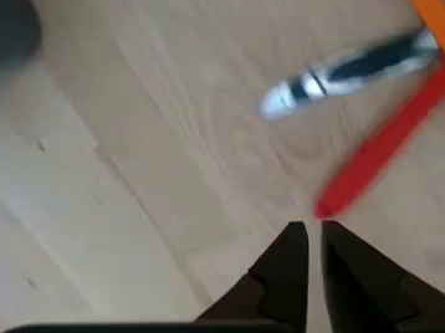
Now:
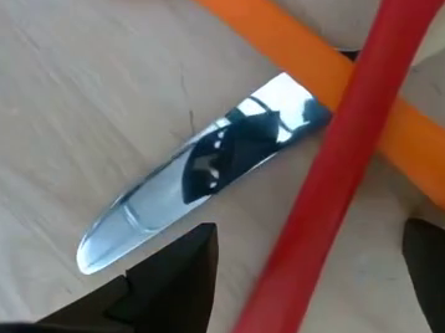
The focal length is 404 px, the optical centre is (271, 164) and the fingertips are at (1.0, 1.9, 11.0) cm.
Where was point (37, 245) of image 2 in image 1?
[236, 92]
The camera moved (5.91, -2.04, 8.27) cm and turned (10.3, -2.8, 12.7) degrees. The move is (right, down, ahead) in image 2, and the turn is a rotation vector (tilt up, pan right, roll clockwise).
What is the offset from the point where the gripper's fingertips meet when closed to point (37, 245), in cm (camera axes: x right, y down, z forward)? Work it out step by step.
Same point in image 1: (236, 92)
Lens distortion: small
With the camera's turn undone = (236, 92) rotated by (-10.3, 2.8, -12.7) degrees = (249, 172)
Shift in x = 249 - 37 = 212 px
Pixels from centre = 249 - 271 = -22 px
Depth = (focal length × move right - pixels from centre × move ahead) / shift = (404 × 5.91 - (-22) × 8.27) / 212 = (2387.64 - (-181.94)) / 212 = 2569.58 / 212 = 12.1 cm
Right of the camera = (x - centre x) × depth / focal length = (37 - 271) × 12.1 / 404 = -7.0 cm
Down from the camera = (y - centre y) × depth / focal length = (245 - 164) × 12.1 / 404 = 2.4 cm
From the fingertips = (right, down, depth) - fingertips = (-7.0, 2.4, 12.1) - (1.0, 1.9, 11.0) = (-8.0, 0.5, 1.1) cm
Between the fingers? no
